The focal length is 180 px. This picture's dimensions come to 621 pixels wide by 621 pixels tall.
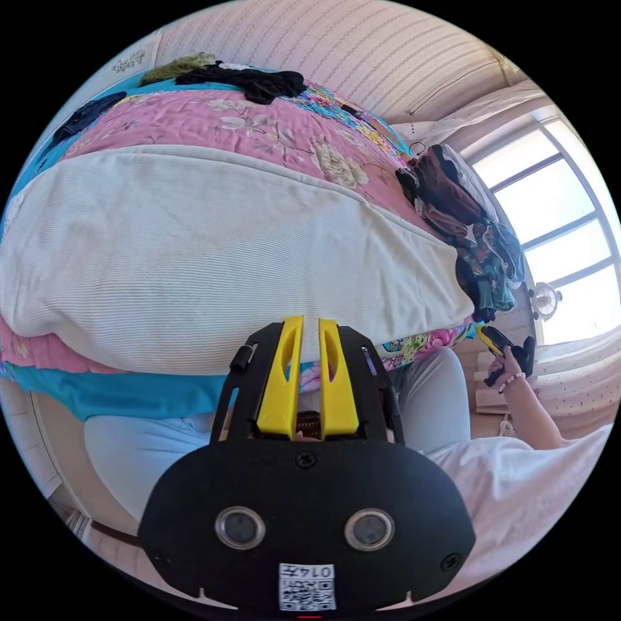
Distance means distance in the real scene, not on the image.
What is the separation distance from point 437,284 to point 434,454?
15.21 inches

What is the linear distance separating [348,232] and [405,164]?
3.176 feet

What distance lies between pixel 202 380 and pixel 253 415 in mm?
177

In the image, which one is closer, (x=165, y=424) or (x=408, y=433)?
(x=165, y=424)

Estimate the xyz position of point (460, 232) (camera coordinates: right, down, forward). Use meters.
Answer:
(0.595, -0.340, 0.538)

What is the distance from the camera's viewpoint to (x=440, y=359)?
0.430 m

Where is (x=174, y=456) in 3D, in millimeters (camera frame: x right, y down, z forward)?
(-174, 175, 147)

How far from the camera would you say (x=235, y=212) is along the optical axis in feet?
0.580

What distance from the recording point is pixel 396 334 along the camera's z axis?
0.943 feet

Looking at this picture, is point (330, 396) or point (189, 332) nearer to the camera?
point (330, 396)

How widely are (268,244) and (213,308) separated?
0.093 m

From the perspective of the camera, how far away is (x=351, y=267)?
0.844 feet

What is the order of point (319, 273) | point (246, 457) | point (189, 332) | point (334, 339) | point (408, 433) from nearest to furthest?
point (246, 457) < point (334, 339) < point (189, 332) < point (319, 273) < point (408, 433)

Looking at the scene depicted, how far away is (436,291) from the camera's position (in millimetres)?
385

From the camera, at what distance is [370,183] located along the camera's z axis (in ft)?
1.388

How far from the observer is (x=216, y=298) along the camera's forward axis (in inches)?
6.03

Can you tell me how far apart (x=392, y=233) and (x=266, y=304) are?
0.294 metres

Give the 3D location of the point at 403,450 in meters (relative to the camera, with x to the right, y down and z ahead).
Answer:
(0.031, 0.045, 0.047)

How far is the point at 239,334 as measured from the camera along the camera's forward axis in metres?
0.162

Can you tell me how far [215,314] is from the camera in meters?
0.151

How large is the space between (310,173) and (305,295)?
0.318 metres

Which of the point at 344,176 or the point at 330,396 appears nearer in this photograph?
the point at 330,396

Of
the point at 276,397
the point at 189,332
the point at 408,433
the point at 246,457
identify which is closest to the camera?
the point at 246,457
